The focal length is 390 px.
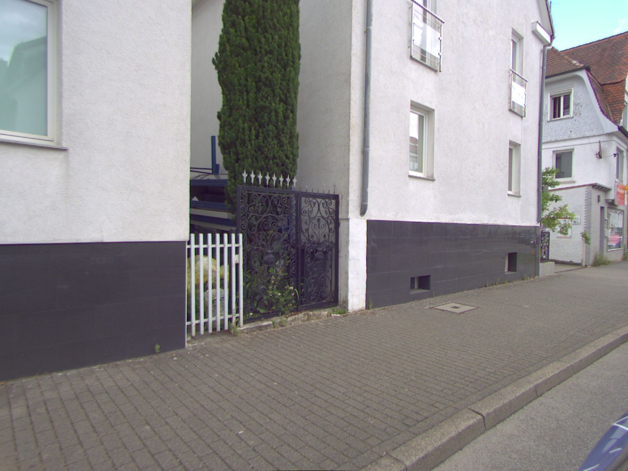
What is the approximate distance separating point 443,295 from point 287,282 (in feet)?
12.1

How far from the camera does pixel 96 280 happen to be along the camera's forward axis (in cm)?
374

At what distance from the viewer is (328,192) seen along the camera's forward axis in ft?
21.8

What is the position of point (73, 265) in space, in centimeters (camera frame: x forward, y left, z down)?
(360, 223, 27)

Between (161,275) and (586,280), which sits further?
(586,280)

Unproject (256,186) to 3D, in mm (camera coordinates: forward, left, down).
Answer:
(5466, 809, -668)

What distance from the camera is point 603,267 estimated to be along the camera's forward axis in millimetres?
15682

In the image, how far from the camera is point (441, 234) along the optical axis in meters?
8.09

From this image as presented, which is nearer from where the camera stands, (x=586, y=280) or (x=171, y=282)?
(x=171, y=282)

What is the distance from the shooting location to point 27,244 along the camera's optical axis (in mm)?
3380

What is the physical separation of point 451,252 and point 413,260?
1.44 m

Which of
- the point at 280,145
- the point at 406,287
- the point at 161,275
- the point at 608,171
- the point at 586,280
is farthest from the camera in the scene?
the point at 608,171

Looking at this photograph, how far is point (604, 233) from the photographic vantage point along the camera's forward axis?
60.4ft

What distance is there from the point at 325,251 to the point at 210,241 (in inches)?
84.3

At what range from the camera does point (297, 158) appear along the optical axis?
6.03 meters

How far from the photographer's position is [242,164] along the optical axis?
5611 millimetres

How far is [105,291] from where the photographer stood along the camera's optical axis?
3.78 m

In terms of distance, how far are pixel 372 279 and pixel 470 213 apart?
3716 millimetres

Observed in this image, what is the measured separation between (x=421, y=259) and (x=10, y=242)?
6.40 m

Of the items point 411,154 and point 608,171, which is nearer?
point 411,154

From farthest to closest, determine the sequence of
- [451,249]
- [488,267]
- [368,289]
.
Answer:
1. [488,267]
2. [451,249]
3. [368,289]

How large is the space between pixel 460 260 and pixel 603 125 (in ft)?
49.9

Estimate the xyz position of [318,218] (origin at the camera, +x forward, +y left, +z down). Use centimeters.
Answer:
(642, -8, -27)
